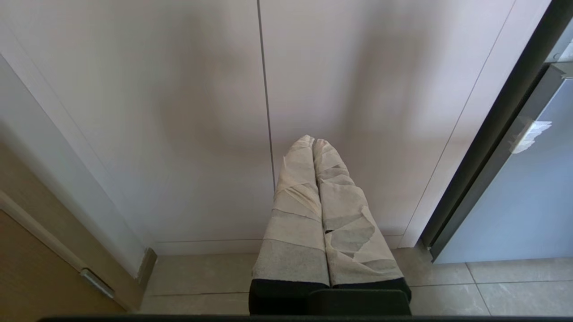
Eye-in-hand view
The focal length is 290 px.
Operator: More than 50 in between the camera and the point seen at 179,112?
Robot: No
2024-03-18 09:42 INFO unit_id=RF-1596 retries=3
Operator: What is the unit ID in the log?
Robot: RF-1596
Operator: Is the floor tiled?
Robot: Yes, it's tiled.
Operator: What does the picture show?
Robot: A gripper with two fingers wrapped in pale tape points toward tall white panels above a tiled floor.
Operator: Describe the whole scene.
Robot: Two taped gripper fingers reach up from the bottom of the view toward smooth white panels with a dark vertical seam between them. The floor is covered in beige-grey tiles. A brown wood-look surface is at the lower left, and a grey panel with a torn white patch stands on the right.
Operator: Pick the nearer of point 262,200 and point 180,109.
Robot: Point 180,109
